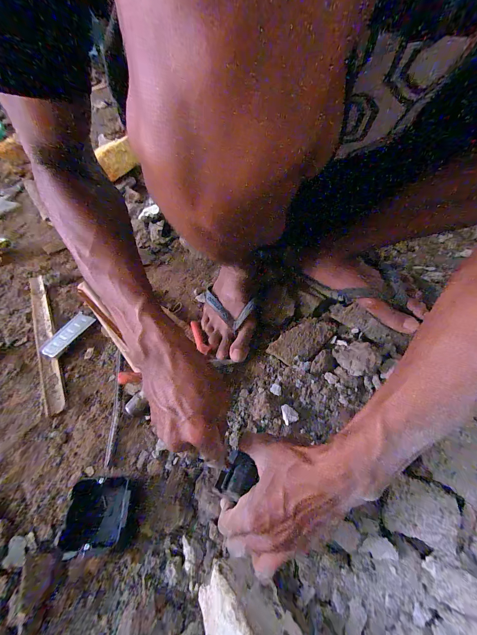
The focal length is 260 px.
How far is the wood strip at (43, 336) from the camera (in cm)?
49.6
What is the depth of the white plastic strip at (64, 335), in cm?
47.2
